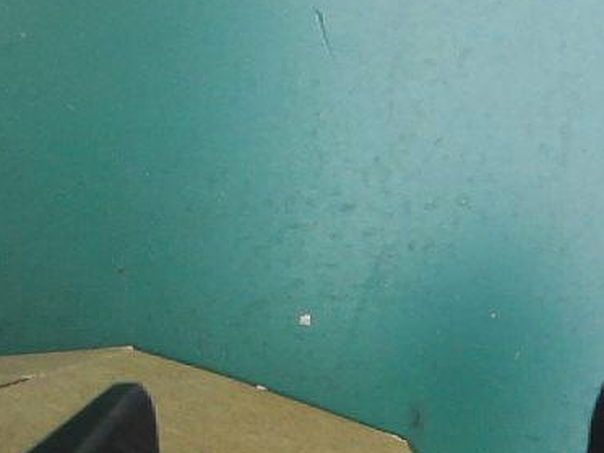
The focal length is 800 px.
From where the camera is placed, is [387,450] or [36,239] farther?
[36,239]

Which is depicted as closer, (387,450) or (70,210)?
(387,450)

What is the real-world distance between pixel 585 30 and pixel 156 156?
0.508 feet

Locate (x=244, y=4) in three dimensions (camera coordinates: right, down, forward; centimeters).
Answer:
(-2.0, -7.9, 28.8)

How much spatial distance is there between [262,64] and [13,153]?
0.099 metres

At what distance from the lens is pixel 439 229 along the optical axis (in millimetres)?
270

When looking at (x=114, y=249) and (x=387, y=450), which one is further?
(x=114, y=249)

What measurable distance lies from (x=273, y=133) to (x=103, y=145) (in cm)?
6.4

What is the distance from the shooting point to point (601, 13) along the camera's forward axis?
260mm

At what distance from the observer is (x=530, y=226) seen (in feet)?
0.863

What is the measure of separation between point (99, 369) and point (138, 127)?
8.7 centimetres

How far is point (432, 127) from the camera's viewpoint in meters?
0.272

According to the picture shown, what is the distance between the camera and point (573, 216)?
0.260 meters

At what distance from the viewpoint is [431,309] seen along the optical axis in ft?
0.885

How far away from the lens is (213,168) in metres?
0.289

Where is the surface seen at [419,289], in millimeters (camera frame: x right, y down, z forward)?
(40, 22, 271)

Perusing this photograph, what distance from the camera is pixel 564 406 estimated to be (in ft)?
0.849

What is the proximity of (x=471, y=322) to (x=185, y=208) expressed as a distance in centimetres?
10.9

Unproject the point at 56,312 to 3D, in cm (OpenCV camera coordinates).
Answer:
(-9.0, 3.1, 30.1)

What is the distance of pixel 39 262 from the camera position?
0.996 ft

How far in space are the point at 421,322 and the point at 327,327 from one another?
33 millimetres
